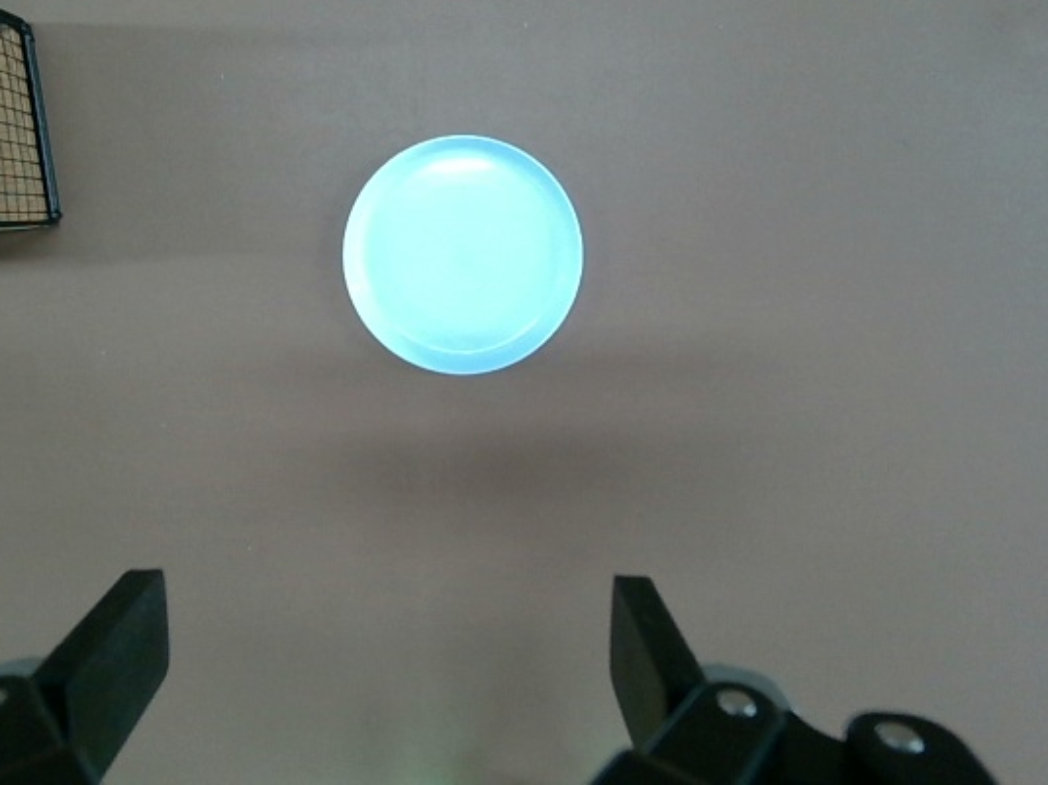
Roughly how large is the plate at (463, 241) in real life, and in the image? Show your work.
True size ~ 18.6 cm
Edges: (343, 254), (582, 254)
Size in pixels = 582 - 343 = 239 px
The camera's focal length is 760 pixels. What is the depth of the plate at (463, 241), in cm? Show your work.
Distance = focal length * true size / size in pixels = 760 * 18.6 / 239 = 59.1 cm
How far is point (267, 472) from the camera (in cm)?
63.8
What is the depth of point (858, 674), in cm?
64.7
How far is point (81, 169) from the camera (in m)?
0.603
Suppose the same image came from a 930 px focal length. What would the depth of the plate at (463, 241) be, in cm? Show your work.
Distance = focal length * true size / size in pixels = 930 * 18.6 / 239 = 72.4 cm
